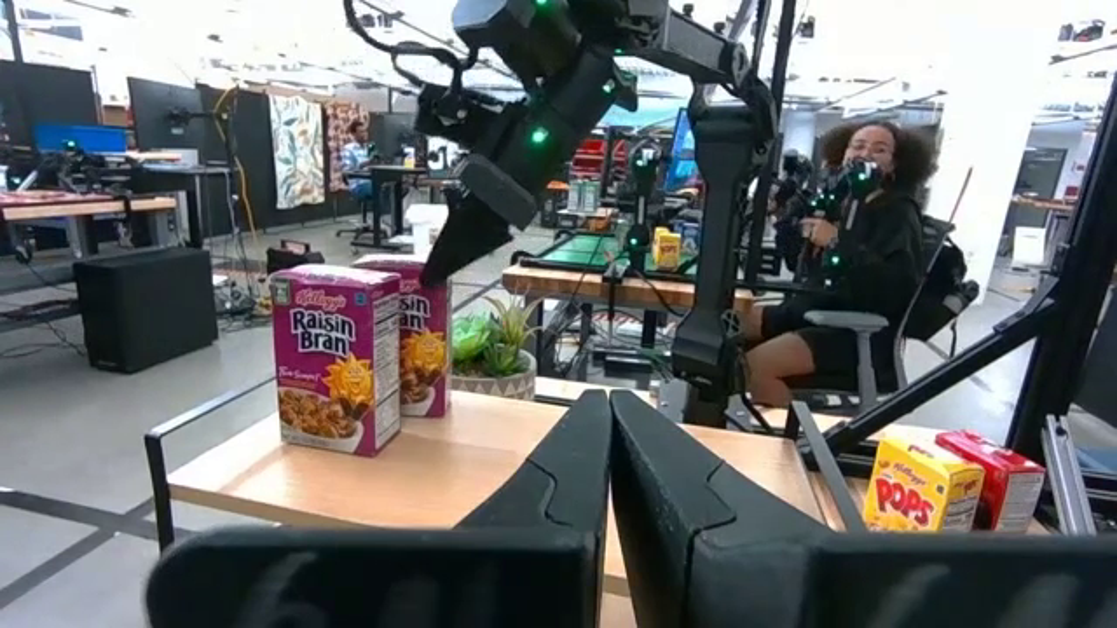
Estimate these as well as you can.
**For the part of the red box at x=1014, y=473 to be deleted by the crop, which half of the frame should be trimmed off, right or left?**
right

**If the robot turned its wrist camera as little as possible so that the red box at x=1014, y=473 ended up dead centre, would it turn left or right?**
right

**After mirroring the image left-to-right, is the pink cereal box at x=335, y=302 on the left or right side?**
right

